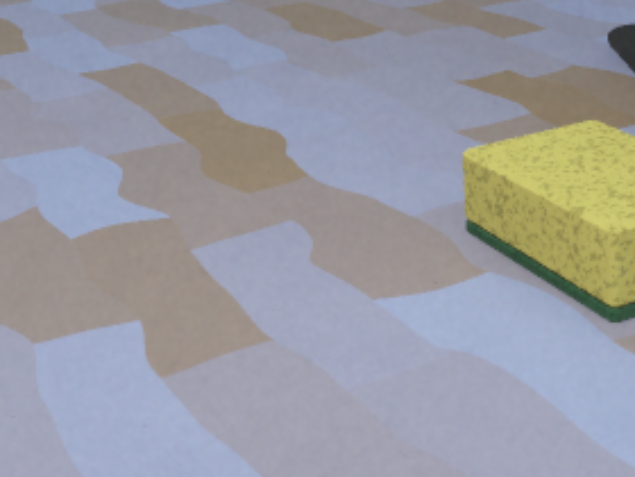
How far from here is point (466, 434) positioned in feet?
1.264

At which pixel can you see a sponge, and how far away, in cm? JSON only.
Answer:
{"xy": [613, 216], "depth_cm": 43.8}

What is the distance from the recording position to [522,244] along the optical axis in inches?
19.40

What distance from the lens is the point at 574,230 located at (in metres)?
0.452

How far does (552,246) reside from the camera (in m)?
0.471

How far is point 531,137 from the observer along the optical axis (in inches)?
20.96

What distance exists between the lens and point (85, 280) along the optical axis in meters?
0.531
